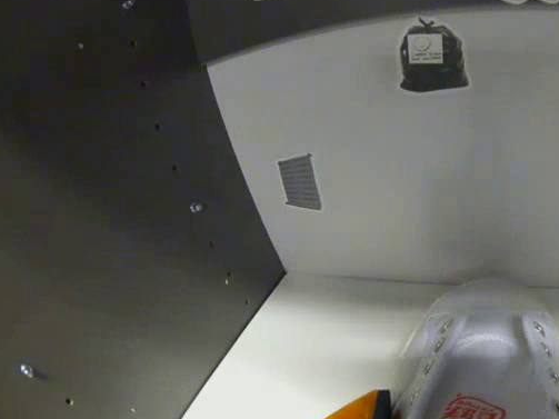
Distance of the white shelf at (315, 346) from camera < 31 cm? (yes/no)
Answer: Yes.
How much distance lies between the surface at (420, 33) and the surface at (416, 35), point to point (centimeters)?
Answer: About 0.2 cm.
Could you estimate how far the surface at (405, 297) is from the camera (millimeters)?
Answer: About 230 mm.
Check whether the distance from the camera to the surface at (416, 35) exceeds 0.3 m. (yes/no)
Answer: No.
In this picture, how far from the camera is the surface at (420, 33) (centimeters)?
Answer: About 13.9 cm.
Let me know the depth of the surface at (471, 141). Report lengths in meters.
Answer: About 0.156 m.
